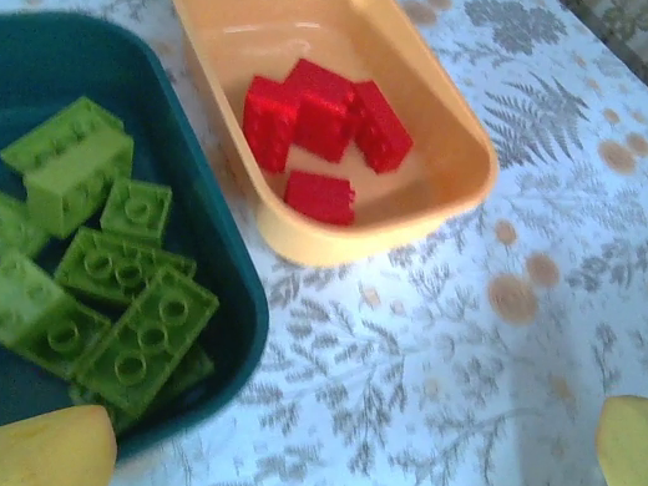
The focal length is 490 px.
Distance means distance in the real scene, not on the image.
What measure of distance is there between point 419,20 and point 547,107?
0.15 m

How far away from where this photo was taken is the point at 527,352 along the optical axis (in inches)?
12.66

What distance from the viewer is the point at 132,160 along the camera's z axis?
1.036 feet

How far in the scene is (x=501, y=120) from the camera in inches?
17.00

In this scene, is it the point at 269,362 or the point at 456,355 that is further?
the point at 456,355

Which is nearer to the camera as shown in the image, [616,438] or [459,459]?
[616,438]

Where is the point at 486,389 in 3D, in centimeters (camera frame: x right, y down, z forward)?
(10.3, 9.3, 30.1)

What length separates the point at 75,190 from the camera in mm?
264

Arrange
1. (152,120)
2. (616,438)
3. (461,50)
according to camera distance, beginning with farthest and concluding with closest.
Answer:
(461,50)
(152,120)
(616,438)

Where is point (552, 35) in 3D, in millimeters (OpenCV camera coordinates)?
(252, -229, 524)

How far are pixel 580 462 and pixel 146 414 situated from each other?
25.8 cm

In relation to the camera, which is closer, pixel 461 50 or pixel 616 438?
pixel 616 438

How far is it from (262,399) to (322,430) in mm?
37

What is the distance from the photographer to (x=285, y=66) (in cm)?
39.0

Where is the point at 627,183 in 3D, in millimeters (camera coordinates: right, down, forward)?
(280, -55, 434)

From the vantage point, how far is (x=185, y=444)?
0.813 ft

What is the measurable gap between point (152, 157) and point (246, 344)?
0.498 feet

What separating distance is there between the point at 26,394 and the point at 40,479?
0.19 metres

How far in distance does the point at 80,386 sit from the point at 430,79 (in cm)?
28.9

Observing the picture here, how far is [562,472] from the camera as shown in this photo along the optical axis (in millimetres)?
286

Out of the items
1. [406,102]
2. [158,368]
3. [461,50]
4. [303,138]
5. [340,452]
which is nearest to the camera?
[158,368]

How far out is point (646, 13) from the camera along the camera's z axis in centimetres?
54.7

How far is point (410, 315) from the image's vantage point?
314mm
